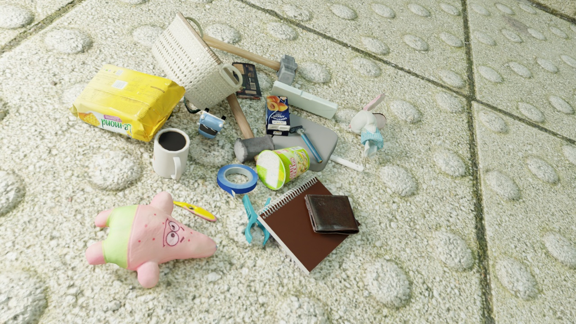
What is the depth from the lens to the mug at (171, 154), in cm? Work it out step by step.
Edge pixels: (173, 128), (174, 179)
Actual size across the view ≈ 11.6 cm
Size in pixels = √((174 − 173)² + (179 − 128)²) = 51 px
Focal length ≈ 410 px
Distance from the camera = focal length × actual size / size in pixels = 410 × 11.6 / 51 = 93.3 cm
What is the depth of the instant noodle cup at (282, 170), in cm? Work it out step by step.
Edge pixels: (256, 165), (309, 165)
Actual size across the view ≈ 13.2 cm
Size in pixels = 309 − 256 = 53 px
Distance from the camera = focal length × actual size / size in pixels = 410 × 13.2 / 53 = 102.1 cm
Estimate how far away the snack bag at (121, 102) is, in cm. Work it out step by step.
Edge pixels: (84, 88), (170, 115)
Actual size across the view ≈ 20.7 cm
Size in pixels = √((170 − 84)² + (115 − 88)²) = 90 px
Distance from the camera = focal length × actual size / size in pixels = 410 × 20.7 / 90 = 94.3 cm
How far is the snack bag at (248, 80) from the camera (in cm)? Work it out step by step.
Edge pixels: (244, 62), (249, 98)
Actual size across the view ≈ 10.8 cm
Size in pixels = √((249 − 244)² + (98 − 62)²) = 36 px
Distance from the camera = focal length × actual size / size in pixels = 410 × 10.8 / 36 = 123.0 cm
